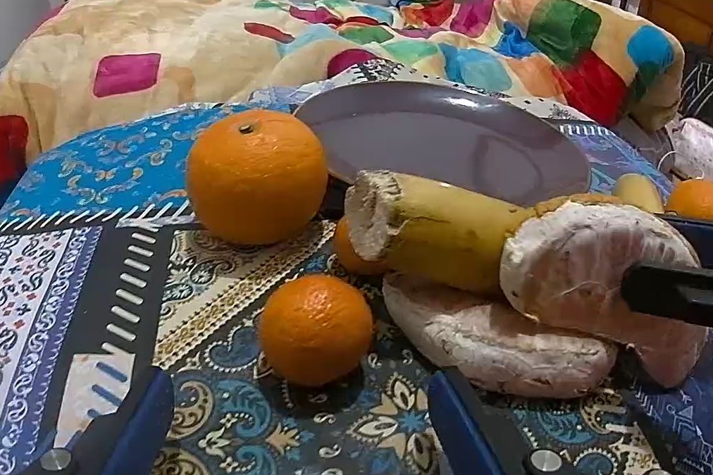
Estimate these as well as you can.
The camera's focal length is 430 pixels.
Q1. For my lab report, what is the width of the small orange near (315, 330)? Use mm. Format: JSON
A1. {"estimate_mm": 36}

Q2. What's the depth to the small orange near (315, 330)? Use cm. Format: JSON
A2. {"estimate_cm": 12.7}

